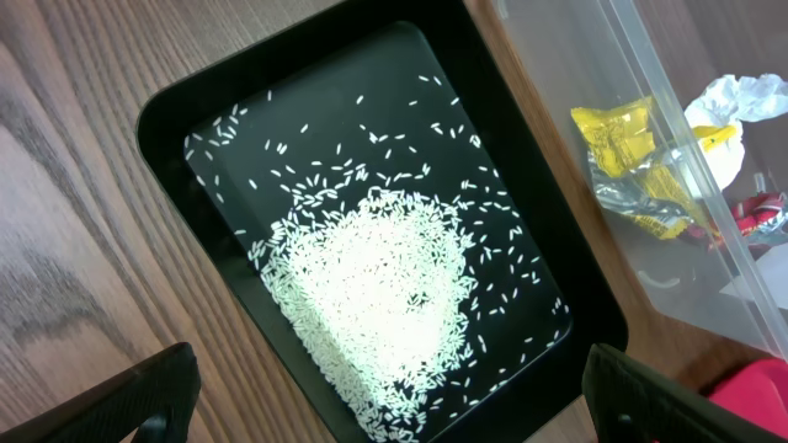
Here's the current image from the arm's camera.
Starting from the current fingertip position, how should the arm move in the gripper frame to reach the black tray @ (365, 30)?
A. 1.8 centimeters left; 7.1 centimeters up; 19.7 centimeters forward B. 1.8 centimeters left; 7.1 centimeters down; 19.7 centimeters forward
A.

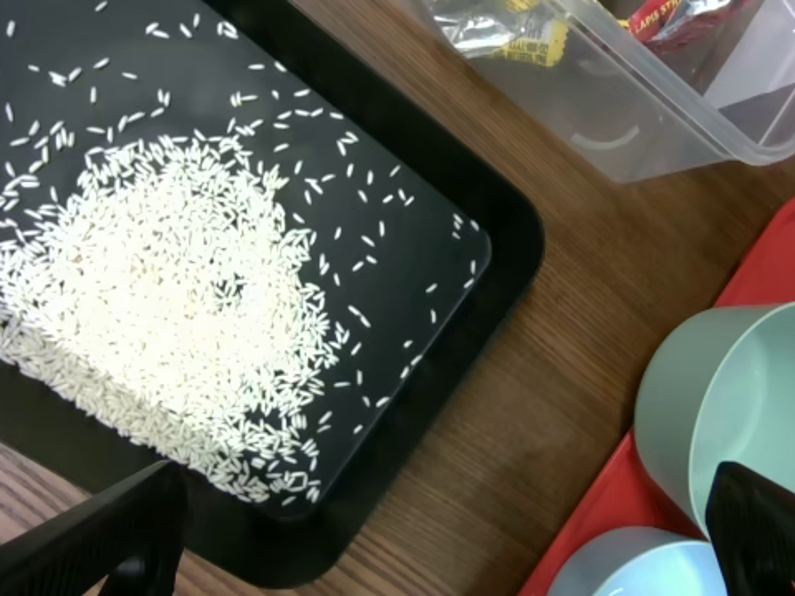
Starting from the current fingertip position, how should the arm move in the gripper frame to reach the black tray @ (277, 547)?
A. 7.3 centimeters right; 12.0 centimeters down; 8.5 centimeters forward B. 7.3 centimeters left; 12.0 centimeters up; 8.5 centimeters forward C. 7.3 centimeters left; 12.0 centimeters down; 8.5 centimeters forward D. 7.3 centimeters right; 12.0 centimeters up; 8.5 centimeters forward
C.

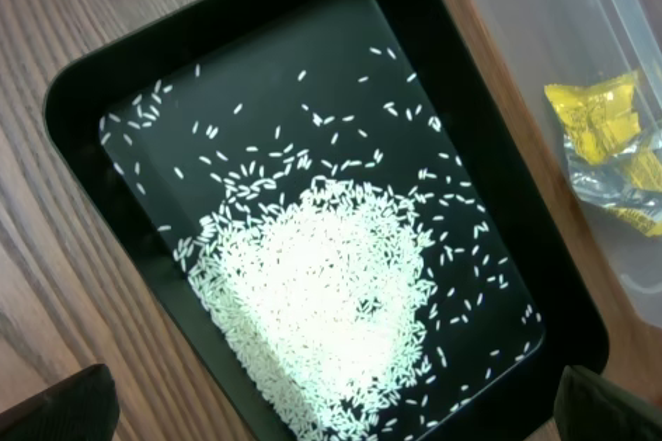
Starting from the current fingertip position, how should the arm move in the gripper frame to reach the black tray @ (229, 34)?
A. 5.5 centimeters right; 5.9 centimeters down; 17.7 centimeters forward B. 5.5 centimeters right; 5.9 centimeters up; 17.7 centimeters forward C. 5.5 centimeters left; 5.9 centimeters down; 17.7 centimeters forward D. 5.5 centimeters left; 5.9 centimeters up; 17.7 centimeters forward
D.

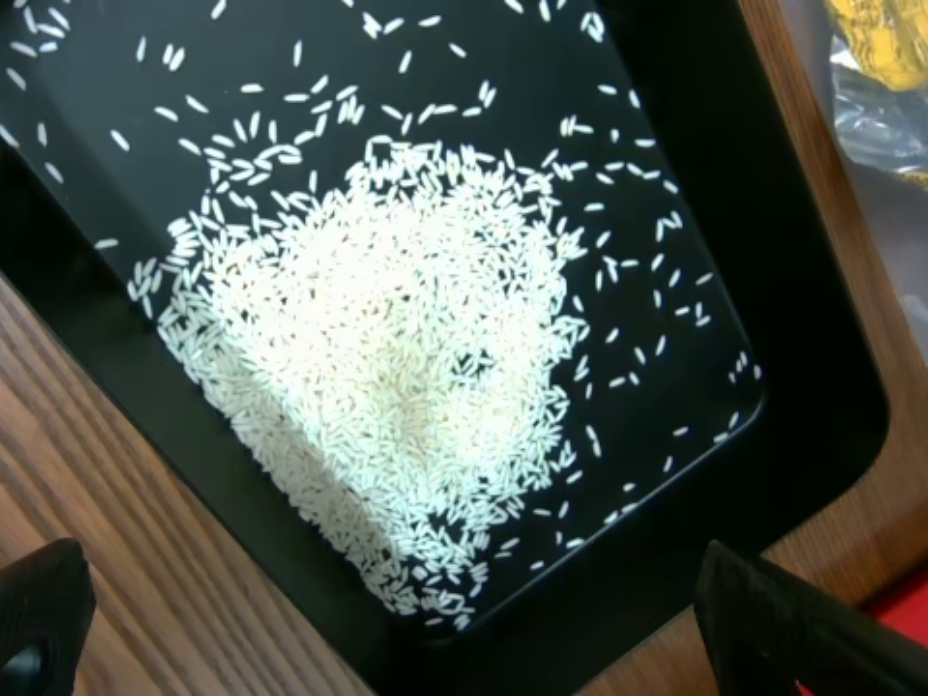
Starting from the current fingertip position, how should the arm move in the gripper frame to reach the black tray @ (580, 617)?
A. 6.4 centimeters right; 10.8 centimeters down; 8.4 centimeters forward B. 6.4 centimeters right; 10.8 centimeters up; 8.4 centimeters forward C. 6.4 centimeters left; 10.8 centimeters up; 8.4 centimeters forward D. 6.4 centimeters left; 10.8 centimeters down; 8.4 centimeters forward
A.

